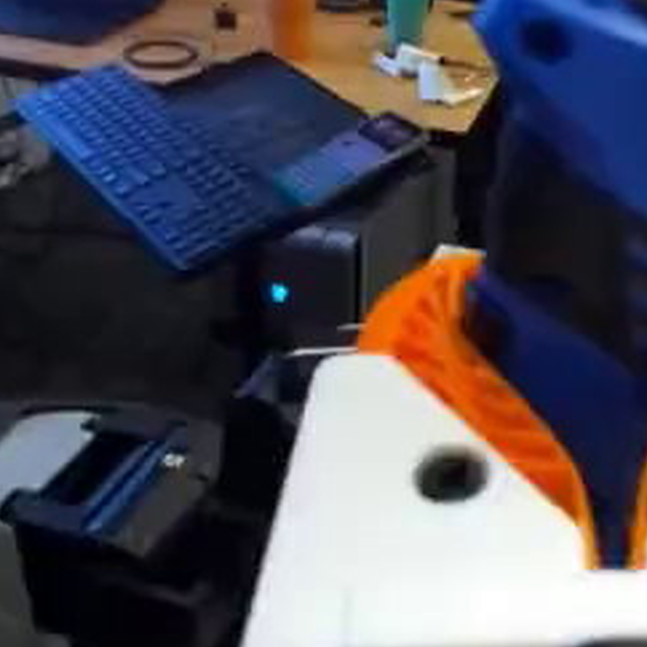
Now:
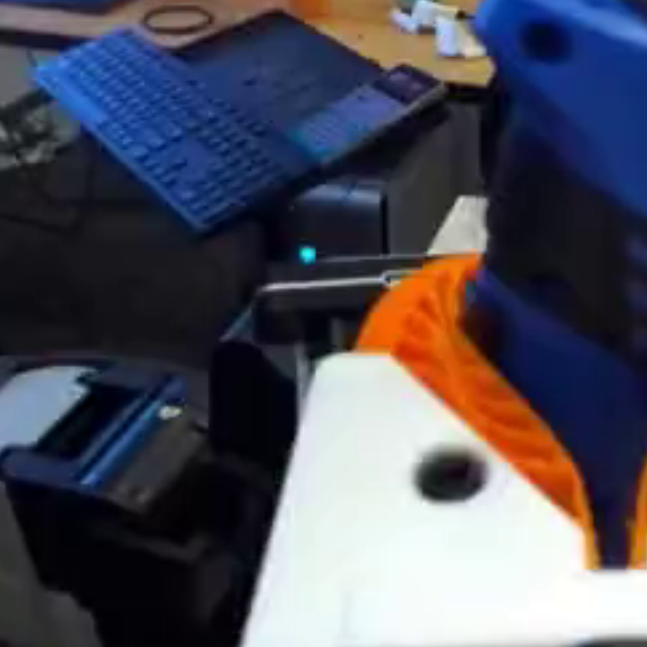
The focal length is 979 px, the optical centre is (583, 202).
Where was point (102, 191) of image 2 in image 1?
[67, 219]
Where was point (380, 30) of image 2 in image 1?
[364, 74]
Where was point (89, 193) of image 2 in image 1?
[54, 221]
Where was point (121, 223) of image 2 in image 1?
[87, 251]
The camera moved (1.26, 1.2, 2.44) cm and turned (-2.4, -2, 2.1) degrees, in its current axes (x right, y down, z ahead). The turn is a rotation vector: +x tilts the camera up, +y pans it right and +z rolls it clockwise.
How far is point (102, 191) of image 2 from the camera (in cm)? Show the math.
Same point in image 1: (67, 219)
Lens distortion: small
Without the rotation = (67, 219) rotated by (2.4, 2, -2.1) degrees = (110, 196)
Parallax in x = 110 - 102 = 8 px, too small to triangulate
Depth by eye: about 267.4 cm
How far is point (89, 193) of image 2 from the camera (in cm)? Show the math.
Same point in image 1: (54, 221)
Lens distortion: small
Without the rotation = (54, 221) rotated by (2.4, 2, -2.1) degrees = (98, 198)
Parallax in x = 98 - 89 = 9 px, too small to triangulate
Depth by eye: about 265.7 cm
